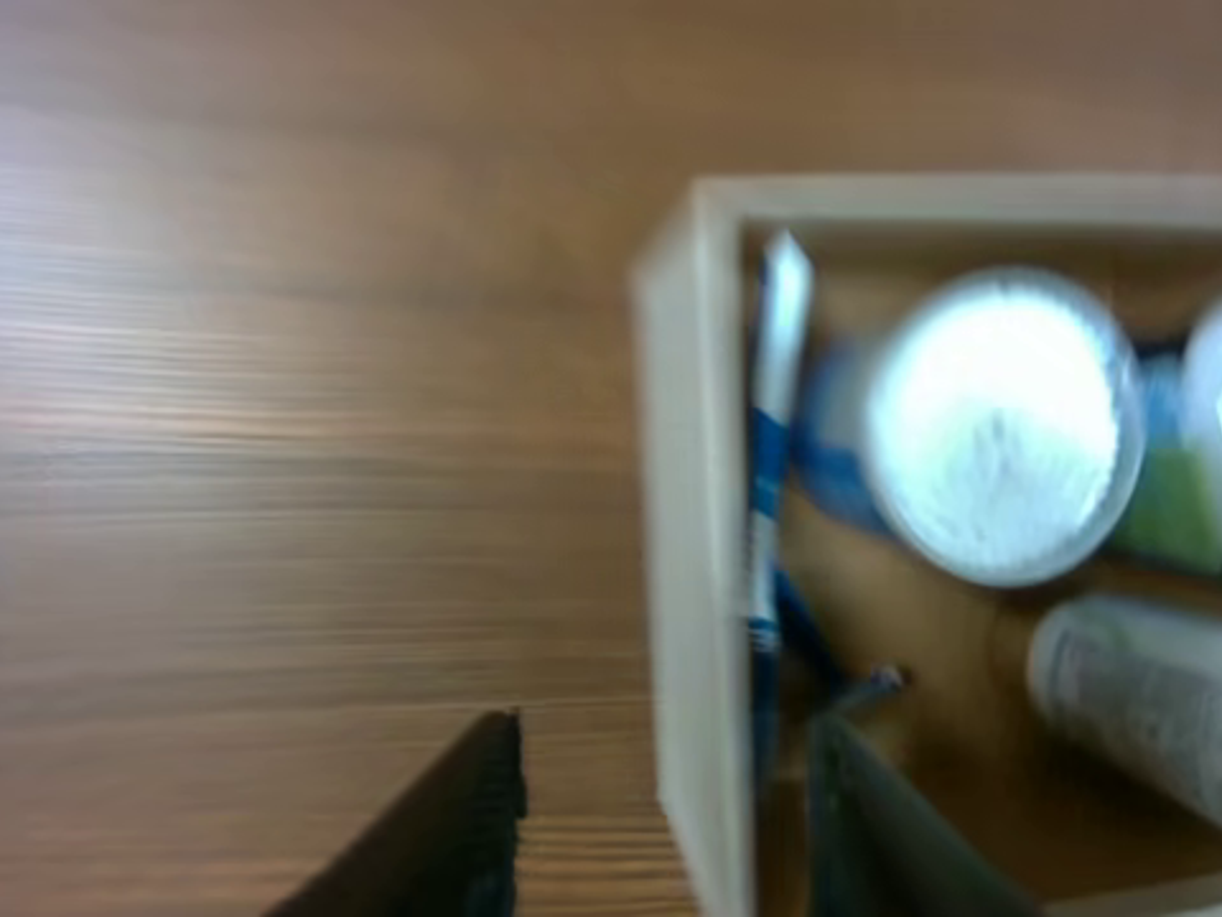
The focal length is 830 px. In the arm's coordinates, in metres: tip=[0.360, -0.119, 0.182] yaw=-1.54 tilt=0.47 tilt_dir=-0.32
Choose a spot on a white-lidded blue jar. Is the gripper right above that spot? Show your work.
White-lidded blue jar: at (968, 419)
Going straight down, the gripper lands at: (568, 551)
Offset right in the picture ≈ 0.100 m
Offset up in the picture ≈ 0.045 m
Picture right, in the arm's axes = (cos(yaw), sin(yaw)) = (cos(-1.54), sin(-1.54)) = (0.031, -1.000)
Picture up, in the arm's axes = (-sin(yaw), cos(yaw)) = (1.000, 0.031)
Move = offset right · picture right + offset up · picture up = 0.100 · (0.031, -1.000) + 0.045 · (1.000, 0.031) = (0.048, -0.099) m
Goal = tip + move = (0.360, -0.119) + (0.048, -0.099) = (0.408, -0.218) m
Length of the move = √(0.048² + (-0.099)²) = 0.110 m
Lined up (within 0.02 m)? 0.110 ≥ 0.02, so no
